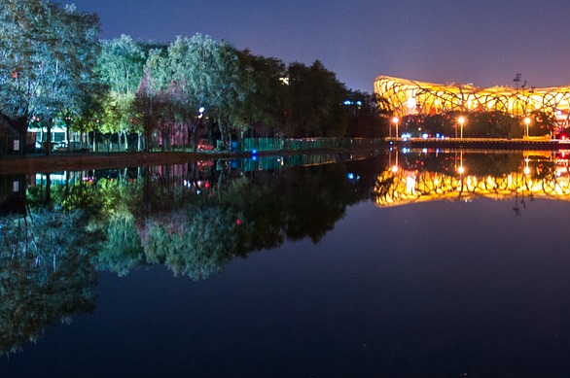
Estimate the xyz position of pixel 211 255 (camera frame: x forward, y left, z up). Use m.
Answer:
(11.86, 1.04, -0.93)

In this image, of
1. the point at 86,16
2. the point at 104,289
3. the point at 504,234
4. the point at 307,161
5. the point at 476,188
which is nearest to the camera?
the point at 104,289

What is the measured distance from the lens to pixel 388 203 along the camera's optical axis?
2093 cm

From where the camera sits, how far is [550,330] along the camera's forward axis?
23.8 ft

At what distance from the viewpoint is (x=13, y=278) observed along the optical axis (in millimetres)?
9751

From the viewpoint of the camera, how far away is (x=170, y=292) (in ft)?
30.3

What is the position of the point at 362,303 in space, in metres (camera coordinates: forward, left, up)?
(8.59, -0.82, -1.19)

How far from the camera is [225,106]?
5091 cm

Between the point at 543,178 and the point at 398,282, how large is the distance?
80.1 ft

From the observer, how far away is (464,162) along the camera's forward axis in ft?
169

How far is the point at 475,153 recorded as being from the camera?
76.0 meters

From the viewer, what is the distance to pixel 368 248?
12.6 meters

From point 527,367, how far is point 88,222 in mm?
11206

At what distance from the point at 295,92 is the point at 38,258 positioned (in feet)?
189

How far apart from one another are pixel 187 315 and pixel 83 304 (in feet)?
3.85

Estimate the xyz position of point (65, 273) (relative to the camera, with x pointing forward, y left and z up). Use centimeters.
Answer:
(1022, 266, -101)

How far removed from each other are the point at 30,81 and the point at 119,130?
478 inches

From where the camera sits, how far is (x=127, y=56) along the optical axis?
5494 centimetres

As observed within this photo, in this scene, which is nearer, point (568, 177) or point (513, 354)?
point (513, 354)

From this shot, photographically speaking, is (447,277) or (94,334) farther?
(447,277)

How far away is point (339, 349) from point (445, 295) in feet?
8.01

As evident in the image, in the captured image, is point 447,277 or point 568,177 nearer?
point 447,277

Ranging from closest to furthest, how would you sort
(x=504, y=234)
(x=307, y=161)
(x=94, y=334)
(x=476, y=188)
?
(x=94, y=334), (x=504, y=234), (x=476, y=188), (x=307, y=161)
